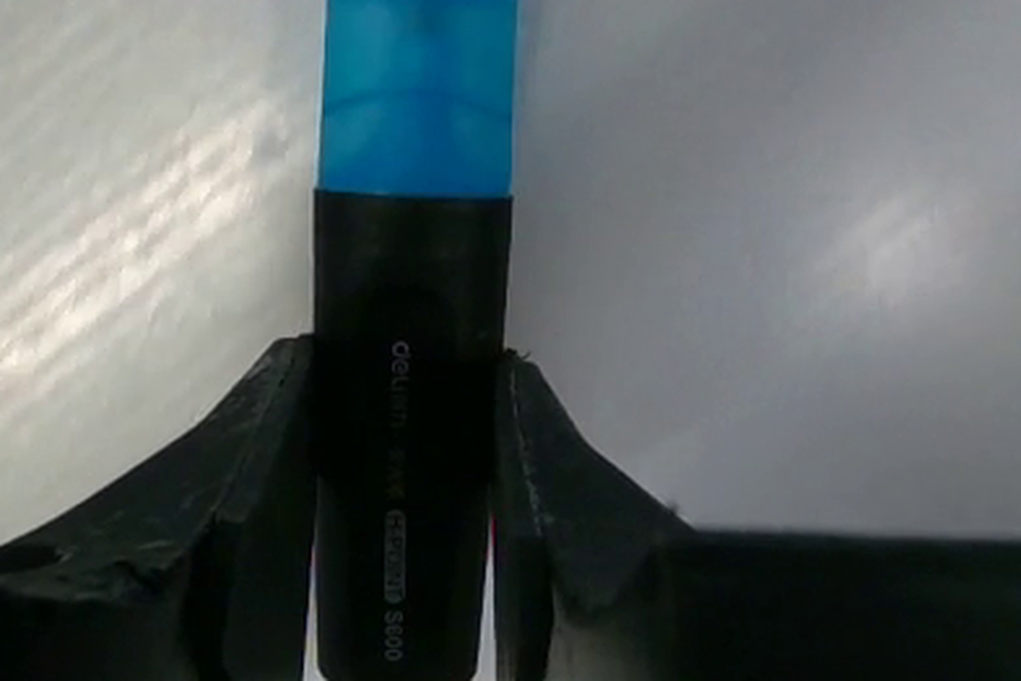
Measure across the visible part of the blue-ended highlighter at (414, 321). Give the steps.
Actual span ≈ 2.6 cm
Edges: (316, 318), (503, 324)
Span in pixels = sqrt((503 - 316)^2 + (324 - 318)^2) = 187 px
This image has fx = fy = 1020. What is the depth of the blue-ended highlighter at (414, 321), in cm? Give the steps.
Depth = focal length * actual span / span in pixels = 1020 * 2.6 / 187 = 14.2 cm
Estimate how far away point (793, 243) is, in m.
0.163
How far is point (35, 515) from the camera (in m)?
0.165
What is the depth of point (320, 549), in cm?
14.4
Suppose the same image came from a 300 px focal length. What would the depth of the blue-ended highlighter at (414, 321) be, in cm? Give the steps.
Depth = focal length * actual span / span in pixels = 300 * 2.6 / 187 = 4.2 cm
